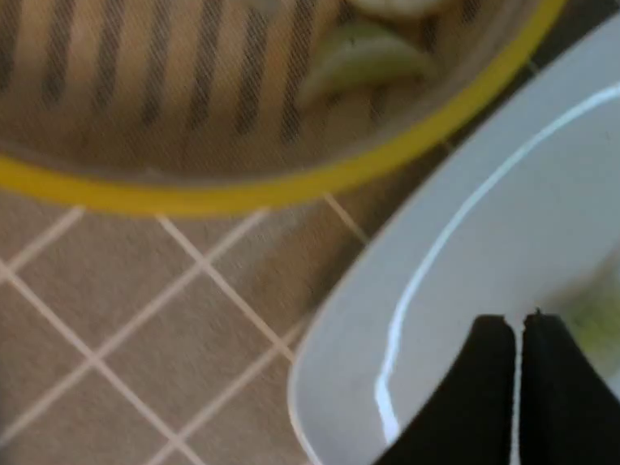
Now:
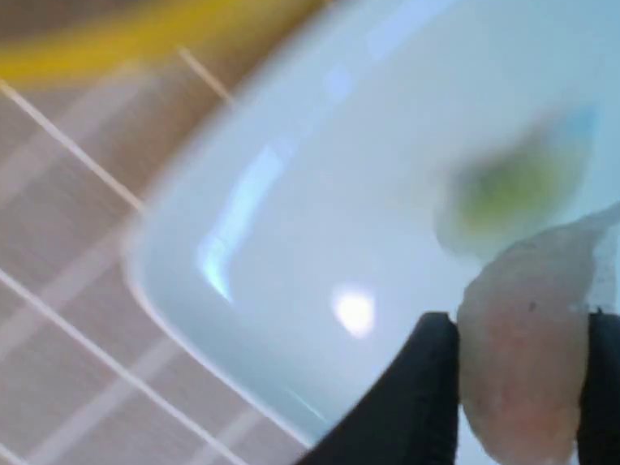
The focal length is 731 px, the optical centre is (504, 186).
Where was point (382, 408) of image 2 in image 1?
on the gripper
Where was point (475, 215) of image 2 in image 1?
hidden
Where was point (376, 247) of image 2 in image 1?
hidden
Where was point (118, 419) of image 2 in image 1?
out of view
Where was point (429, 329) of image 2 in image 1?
on the gripper
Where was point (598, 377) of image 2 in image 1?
on the gripper
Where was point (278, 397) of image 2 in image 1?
out of view
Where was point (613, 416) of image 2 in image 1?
on the gripper
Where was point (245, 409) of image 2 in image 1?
out of view
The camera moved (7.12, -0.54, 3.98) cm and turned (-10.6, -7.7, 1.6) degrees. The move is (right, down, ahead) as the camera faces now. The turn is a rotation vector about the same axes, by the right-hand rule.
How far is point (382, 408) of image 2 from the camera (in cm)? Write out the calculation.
In image 1: it moves with the camera, so can't triangulate
Depth by eye ≈ 8.6 cm
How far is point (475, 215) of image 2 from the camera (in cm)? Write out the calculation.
In image 1: hidden, so can't triangulate
Depth by eye ≈ 25.5 cm
